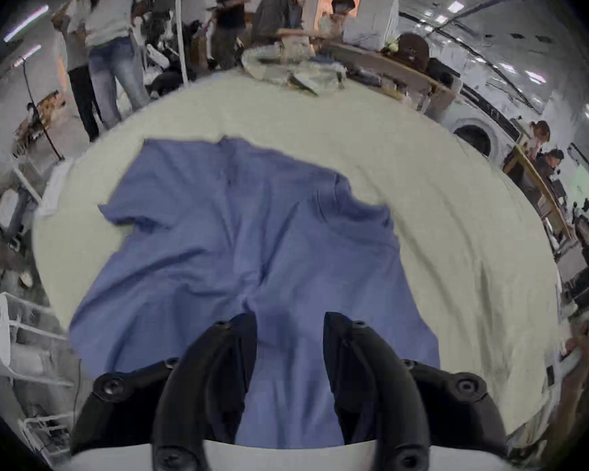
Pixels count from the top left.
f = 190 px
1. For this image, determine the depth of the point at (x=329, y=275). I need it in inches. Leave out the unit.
7.4
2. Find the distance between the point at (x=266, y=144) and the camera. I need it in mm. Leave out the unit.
281
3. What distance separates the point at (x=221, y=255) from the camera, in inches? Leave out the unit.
6.9
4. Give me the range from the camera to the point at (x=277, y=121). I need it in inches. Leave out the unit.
12.8
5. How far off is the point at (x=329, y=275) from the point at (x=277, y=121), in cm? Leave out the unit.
30.1
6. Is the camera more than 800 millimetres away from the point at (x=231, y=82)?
No
